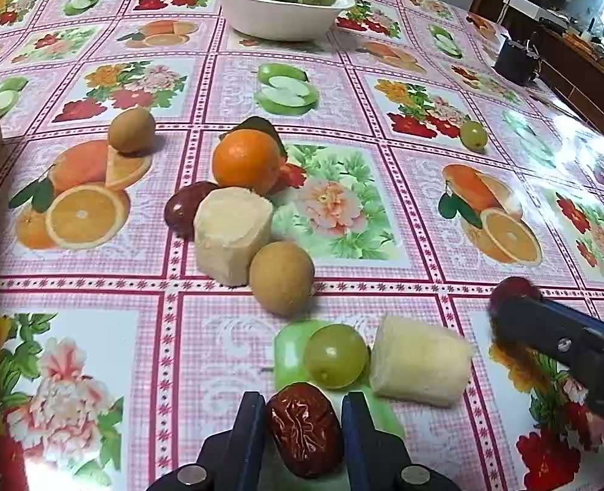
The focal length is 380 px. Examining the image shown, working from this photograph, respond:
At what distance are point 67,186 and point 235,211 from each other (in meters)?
0.108

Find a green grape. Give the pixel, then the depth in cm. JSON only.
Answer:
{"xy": [337, 356], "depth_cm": 12.4}

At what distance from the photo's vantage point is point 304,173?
0.694ft

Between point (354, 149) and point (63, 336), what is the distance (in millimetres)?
195

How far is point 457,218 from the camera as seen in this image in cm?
21.3

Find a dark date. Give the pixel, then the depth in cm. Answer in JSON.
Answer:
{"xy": [182, 208], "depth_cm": 15.9}

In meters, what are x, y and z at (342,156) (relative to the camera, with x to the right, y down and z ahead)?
(0.025, -0.055, 0.229)

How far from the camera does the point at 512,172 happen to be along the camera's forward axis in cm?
27.1

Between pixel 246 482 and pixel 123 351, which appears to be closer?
pixel 246 482

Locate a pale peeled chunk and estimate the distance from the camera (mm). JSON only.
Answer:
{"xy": [419, 359], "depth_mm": 116}

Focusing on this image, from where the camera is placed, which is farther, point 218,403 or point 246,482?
point 218,403

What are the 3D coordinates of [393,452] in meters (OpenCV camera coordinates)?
(0.023, 0.051, 0.082)

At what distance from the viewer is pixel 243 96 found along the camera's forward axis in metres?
0.259

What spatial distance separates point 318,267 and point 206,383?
0.072m

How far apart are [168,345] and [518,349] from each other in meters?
0.160

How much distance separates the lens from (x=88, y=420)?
105 mm

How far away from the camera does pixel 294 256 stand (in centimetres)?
14.0

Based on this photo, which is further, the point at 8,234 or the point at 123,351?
the point at 8,234

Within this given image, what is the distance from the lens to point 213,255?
0.474ft

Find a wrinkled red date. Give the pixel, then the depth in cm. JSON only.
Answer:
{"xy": [304, 439], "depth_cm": 10.6}

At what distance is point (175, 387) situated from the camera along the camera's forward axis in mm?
121
